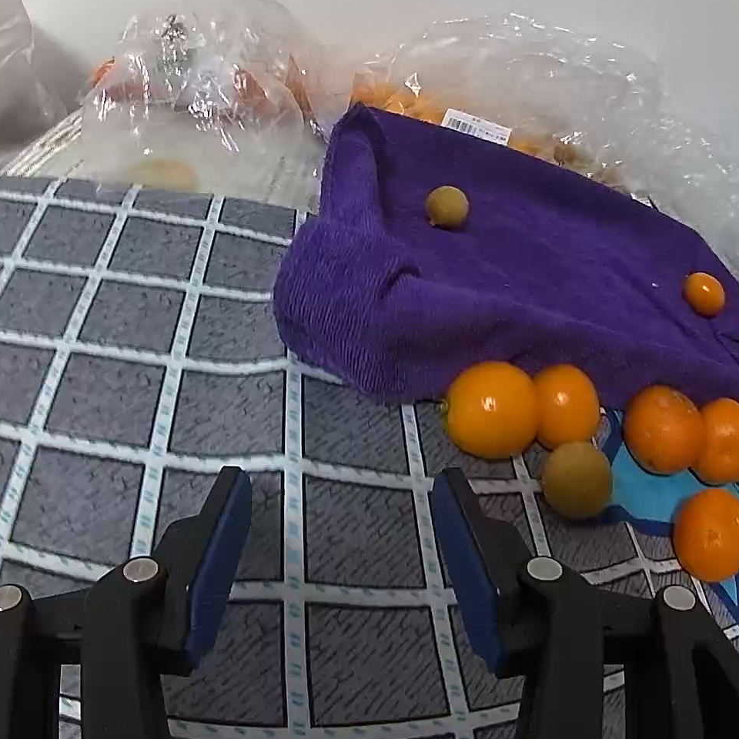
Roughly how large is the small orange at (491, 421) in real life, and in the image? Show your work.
Real span ≈ 3.3 cm
Edge pixels: (491, 362), (491, 459)
Span in pixels = 459 - 362 = 97 px
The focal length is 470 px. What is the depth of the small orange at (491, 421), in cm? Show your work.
Depth = focal length * real span / span in pixels = 470 * 3.3 / 97 = 16.0 cm
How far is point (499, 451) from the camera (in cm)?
15.2
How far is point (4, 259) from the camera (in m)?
0.16
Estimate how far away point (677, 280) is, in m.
0.32
